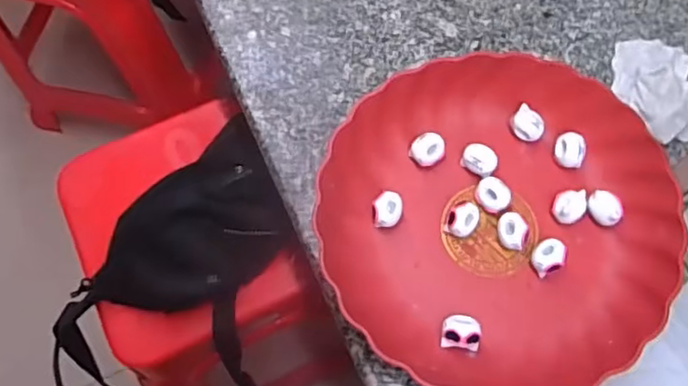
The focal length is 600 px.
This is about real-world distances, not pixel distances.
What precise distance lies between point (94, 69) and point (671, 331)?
146.5cm

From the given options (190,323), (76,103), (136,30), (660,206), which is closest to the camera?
(660,206)

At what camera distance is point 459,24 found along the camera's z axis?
0.52m

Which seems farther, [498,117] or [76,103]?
[76,103]

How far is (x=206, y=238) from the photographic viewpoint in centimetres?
67.6

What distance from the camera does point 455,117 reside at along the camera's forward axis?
0.47m

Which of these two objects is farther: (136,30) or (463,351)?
(136,30)

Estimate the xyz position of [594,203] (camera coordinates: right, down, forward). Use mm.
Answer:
(186, 8, 433)

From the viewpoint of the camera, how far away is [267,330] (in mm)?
792

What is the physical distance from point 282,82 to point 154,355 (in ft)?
1.28

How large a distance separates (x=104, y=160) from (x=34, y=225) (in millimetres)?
863

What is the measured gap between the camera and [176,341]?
726 mm

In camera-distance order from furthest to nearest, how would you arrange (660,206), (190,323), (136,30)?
(136,30)
(190,323)
(660,206)

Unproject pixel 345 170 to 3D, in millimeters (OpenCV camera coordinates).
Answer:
(2, -17, 435)

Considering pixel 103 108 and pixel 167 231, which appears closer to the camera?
pixel 167 231

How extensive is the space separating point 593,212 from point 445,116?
13.2cm

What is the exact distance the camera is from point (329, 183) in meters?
0.42

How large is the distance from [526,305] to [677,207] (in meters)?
0.12

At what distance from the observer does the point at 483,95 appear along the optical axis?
0.46 m

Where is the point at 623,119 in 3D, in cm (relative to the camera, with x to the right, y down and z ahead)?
(20.6, -5.4, 42.7)

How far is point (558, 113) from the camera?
17.92 inches

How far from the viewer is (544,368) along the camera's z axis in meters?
0.40

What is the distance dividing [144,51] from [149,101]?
0.10m
